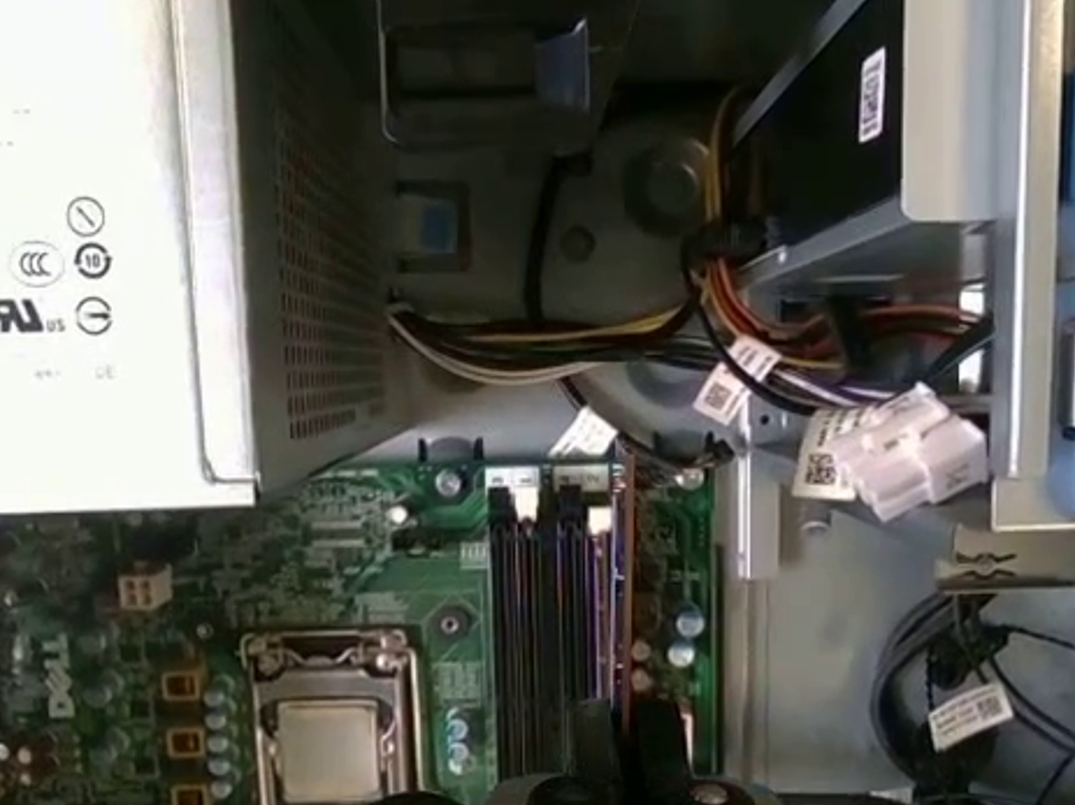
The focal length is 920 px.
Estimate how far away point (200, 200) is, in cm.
12.6
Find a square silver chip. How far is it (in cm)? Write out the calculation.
Location: (330, 750)
Edges: (270, 756), (379, 756)
Span in pixels = 379 - 270 = 109 px
Physical span ≈ 3.3 cm
Depth = focal length · physical span / span in pixels = 920 · 3.3 / 109 = 27.9 cm
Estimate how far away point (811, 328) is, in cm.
25.4
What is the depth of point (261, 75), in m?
0.14
